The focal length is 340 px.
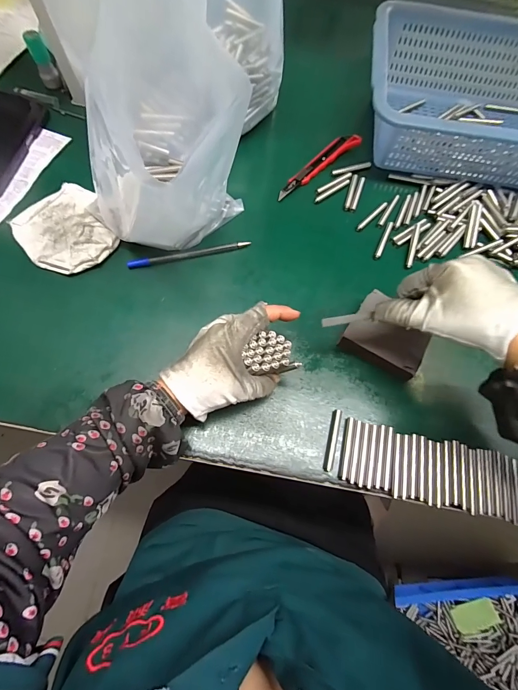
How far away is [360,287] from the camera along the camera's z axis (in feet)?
1.298

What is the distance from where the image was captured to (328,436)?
33.8 cm

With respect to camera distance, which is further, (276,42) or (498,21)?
(498,21)

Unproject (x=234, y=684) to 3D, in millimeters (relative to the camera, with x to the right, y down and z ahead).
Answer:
(-13, 173, 175)

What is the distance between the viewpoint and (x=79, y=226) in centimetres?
39.5

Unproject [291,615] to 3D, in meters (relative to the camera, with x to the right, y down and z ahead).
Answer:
(0.022, 0.187, 0.238)

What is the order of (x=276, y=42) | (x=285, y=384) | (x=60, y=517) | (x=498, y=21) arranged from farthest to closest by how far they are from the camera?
(x=498, y=21) → (x=276, y=42) → (x=285, y=384) → (x=60, y=517)

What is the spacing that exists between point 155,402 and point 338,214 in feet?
1.076

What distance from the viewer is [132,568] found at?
0.429 m

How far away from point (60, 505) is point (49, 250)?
0.283m

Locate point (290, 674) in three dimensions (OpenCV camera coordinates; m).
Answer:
(0.017, 0.176, 0.183)

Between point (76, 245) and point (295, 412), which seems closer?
point (295, 412)

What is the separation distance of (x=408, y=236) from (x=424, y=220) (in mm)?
36

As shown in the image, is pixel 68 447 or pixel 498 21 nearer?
pixel 68 447

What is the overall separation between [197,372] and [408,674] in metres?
0.239

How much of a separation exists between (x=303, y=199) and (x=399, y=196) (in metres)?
0.128

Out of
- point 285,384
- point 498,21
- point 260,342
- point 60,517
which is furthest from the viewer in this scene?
point 498,21

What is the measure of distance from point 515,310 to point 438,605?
0.937 meters

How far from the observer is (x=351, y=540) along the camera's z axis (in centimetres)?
50.4

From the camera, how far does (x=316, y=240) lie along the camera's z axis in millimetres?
425

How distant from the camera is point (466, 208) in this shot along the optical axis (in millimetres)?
444

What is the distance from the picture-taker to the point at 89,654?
0.213 m

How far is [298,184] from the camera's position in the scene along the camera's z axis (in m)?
0.452
